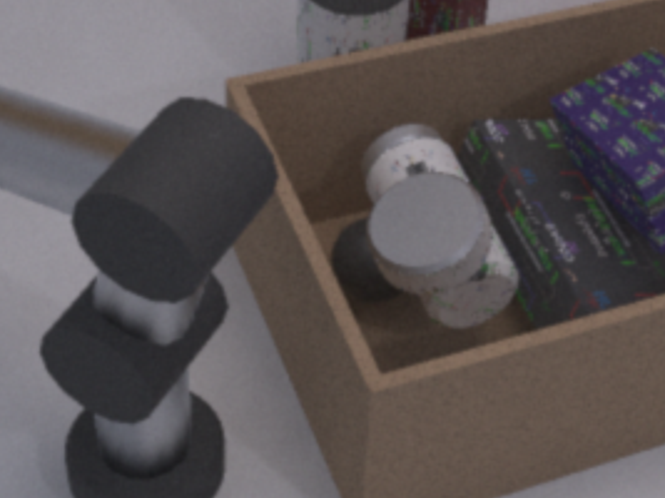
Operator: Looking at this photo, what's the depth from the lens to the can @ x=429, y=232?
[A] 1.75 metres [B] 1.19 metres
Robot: B
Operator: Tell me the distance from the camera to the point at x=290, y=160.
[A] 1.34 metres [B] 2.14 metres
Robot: A
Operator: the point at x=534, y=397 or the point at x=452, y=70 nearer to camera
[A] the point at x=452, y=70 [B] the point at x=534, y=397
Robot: B
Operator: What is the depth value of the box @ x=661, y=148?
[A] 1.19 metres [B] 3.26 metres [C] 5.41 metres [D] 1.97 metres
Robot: A
